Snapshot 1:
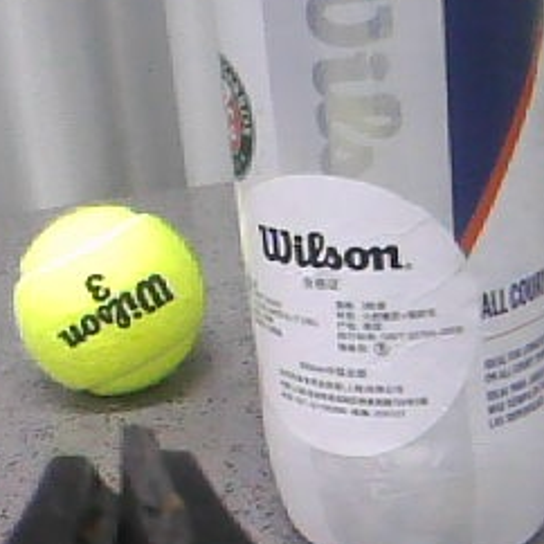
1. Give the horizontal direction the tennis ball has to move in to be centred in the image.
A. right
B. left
A.
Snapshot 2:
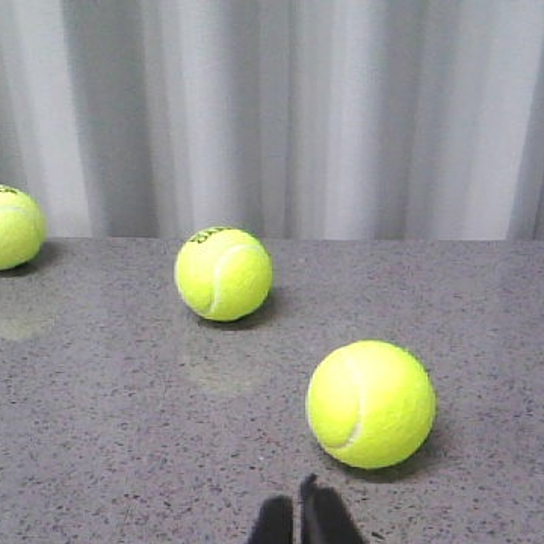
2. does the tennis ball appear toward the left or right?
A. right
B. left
A.
